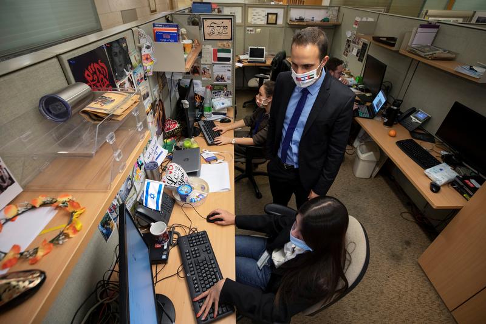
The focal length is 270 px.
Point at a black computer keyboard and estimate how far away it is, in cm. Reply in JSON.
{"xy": [201, 271], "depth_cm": 110.6}
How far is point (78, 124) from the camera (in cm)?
81.9
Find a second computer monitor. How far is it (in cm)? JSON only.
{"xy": [373, 74], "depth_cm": 266.7}
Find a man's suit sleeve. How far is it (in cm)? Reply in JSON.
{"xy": [335, 148], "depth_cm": 143.0}
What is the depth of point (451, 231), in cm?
157.3
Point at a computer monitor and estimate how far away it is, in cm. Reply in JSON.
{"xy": [134, 274], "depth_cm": 80.1}
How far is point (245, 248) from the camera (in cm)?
144.0
